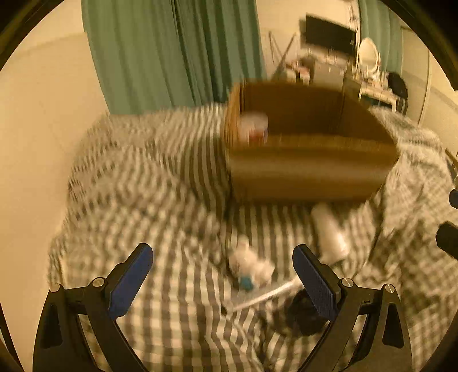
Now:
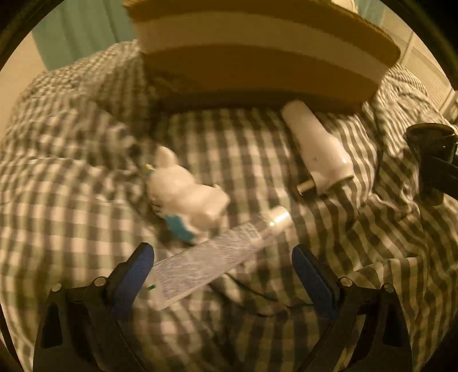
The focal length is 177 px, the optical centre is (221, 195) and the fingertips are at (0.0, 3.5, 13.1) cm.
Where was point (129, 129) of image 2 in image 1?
[215, 216]
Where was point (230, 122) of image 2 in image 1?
[278, 218]
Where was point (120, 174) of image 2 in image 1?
[208, 245]
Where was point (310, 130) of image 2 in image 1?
[325, 228]
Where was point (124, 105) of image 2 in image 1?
[209, 194]
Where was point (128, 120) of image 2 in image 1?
[214, 208]
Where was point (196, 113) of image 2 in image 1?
[257, 208]
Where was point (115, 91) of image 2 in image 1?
[195, 176]
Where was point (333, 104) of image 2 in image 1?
[347, 200]
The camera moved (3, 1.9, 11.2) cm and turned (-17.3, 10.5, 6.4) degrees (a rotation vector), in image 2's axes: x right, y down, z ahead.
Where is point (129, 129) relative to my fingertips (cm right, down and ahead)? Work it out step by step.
Match in image 1: (215, 216)
Lens distortion: too large to triangulate
Depth ≈ 13.9 cm
Right of the camera ≈ -8.5 cm
Down from the camera ≈ -6.1 cm
Offset = (right, down, depth) - fingertips = (-8.5, -6.1, 13.9) - (0.0, 3.5, 13.1) = (-8.5, -9.6, 0.8) cm
Between the fingers? no
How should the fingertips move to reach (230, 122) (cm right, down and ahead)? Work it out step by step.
Match in image 1: (278, 218)
Lens distortion: too large to triangulate
Depth ≈ 16.8 cm
Right of the camera ≈ 0.9 cm
Down from the camera ≈ -7.4 cm
Offset = (right, down, depth) - fingertips = (0.9, -7.4, 16.8) - (0.0, 3.5, 13.1) = (0.9, -10.9, 3.7) cm
Between the fingers? no
